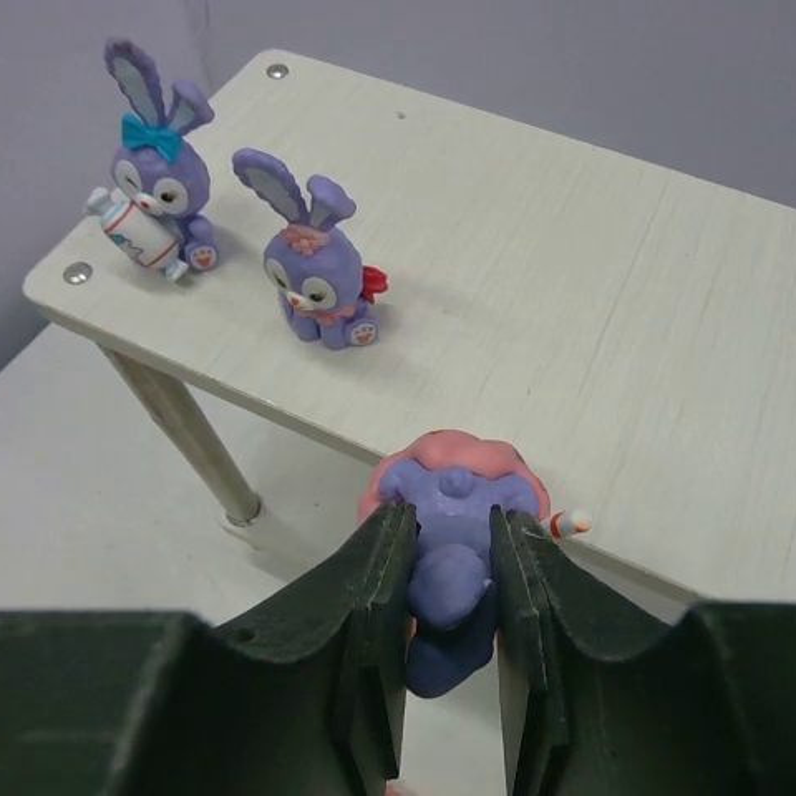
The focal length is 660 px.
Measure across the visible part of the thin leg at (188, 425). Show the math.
True span ≈ 2.3 cm
Endpoints: (171, 438), (203, 415)
Span in pixels = √((203 − 171)² + (438 − 415)²) = 39 px
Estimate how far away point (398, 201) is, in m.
0.306
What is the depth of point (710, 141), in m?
0.530
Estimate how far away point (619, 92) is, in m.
0.536
